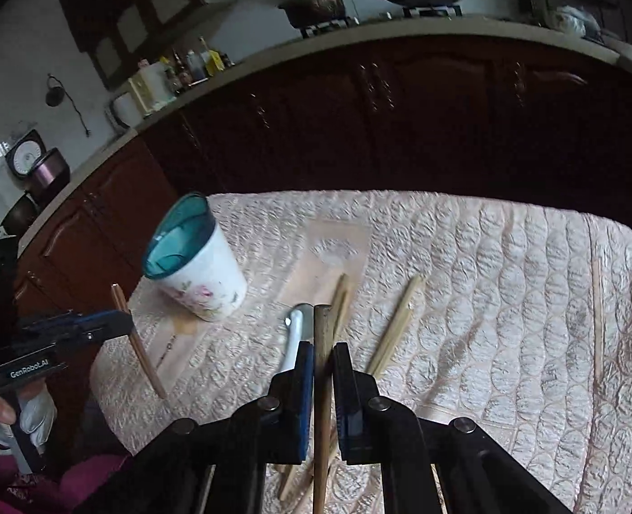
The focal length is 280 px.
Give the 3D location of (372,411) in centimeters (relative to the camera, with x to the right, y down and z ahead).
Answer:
(1.7, 4.5, 7.1)

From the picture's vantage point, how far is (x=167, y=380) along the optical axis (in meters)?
0.310

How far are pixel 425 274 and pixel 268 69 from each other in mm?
818

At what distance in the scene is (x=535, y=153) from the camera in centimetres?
60.0

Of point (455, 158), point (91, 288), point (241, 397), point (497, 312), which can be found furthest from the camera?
point (91, 288)

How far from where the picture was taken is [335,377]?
9.5 centimetres

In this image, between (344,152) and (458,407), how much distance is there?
2.851ft

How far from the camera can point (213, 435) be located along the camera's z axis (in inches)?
2.54

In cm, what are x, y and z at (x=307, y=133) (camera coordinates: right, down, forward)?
(-2.9, -43.2, 90.0)

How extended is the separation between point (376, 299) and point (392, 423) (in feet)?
0.796

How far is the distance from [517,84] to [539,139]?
0.178m

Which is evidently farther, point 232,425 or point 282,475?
point 282,475

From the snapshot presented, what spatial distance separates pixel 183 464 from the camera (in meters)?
0.050

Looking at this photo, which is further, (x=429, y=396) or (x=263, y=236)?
(x=263, y=236)

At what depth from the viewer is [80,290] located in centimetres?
93.2

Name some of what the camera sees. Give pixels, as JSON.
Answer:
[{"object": "round dial", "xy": [25, 158]}]

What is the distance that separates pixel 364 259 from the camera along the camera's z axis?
338 millimetres

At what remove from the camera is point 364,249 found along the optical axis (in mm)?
341
